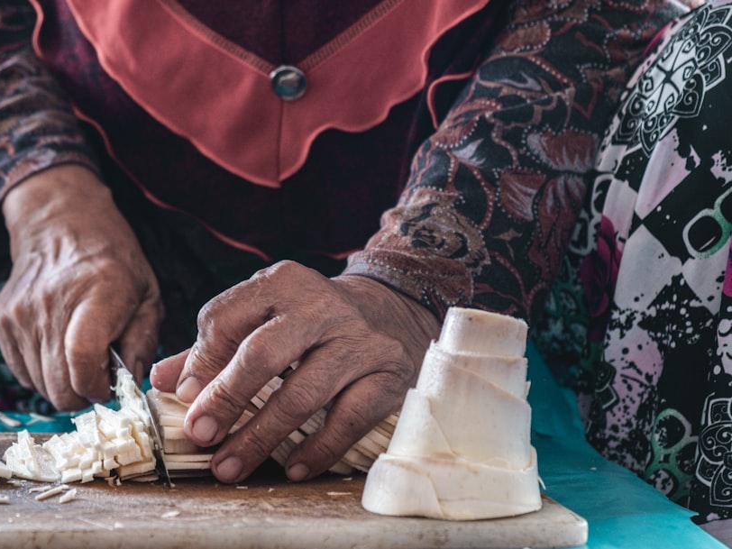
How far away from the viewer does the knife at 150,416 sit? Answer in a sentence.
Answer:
The knife at 150,416 sits 854 millimeters from the camera.
